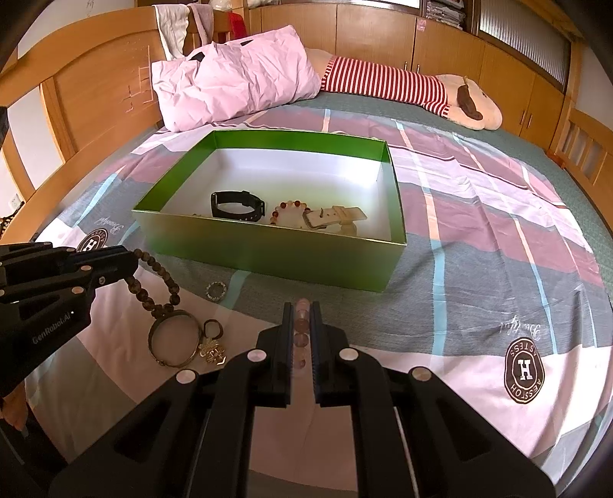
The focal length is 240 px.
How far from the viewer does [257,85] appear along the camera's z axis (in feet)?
1.755

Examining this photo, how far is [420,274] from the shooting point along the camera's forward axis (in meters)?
0.233

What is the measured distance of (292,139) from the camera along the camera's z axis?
31.8 centimetres

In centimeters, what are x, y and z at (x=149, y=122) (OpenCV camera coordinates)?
(-46.9, -39.1, 53.2)

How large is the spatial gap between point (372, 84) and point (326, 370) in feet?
3.259

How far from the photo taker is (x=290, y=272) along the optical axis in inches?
8.71

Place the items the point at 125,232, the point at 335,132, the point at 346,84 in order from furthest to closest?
the point at 346,84
the point at 335,132
the point at 125,232

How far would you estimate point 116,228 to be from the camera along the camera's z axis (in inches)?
11.25

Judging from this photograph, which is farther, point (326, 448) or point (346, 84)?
point (346, 84)

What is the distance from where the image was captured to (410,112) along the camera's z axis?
2.193 feet

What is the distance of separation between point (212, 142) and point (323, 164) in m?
0.180

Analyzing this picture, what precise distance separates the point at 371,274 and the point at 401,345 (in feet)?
0.235

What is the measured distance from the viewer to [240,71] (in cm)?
49.8

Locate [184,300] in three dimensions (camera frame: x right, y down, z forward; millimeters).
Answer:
(-119, 51, 214)

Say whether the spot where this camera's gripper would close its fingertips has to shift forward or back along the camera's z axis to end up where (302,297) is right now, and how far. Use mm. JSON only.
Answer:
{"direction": "forward", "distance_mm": 89}

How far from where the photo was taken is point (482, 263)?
0.781 feet

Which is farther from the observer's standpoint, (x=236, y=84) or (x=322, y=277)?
(x=236, y=84)

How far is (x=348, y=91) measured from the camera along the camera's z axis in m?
0.776

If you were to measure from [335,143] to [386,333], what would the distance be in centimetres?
25.7

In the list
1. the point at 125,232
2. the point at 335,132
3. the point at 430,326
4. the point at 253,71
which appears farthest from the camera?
the point at 253,71

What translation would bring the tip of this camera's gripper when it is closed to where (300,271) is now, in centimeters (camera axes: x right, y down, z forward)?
(-0.2, -1.6, 8.8)

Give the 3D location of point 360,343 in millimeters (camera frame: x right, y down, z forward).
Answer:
(50, 81, 188)

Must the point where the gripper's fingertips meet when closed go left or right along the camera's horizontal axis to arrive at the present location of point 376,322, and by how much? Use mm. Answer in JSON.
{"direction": "right", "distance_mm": 66}

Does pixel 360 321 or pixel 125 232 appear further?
pixel 125 232

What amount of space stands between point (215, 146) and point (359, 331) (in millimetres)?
339

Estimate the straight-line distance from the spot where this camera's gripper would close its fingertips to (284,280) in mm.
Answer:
102

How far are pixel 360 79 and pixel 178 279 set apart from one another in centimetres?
93.4
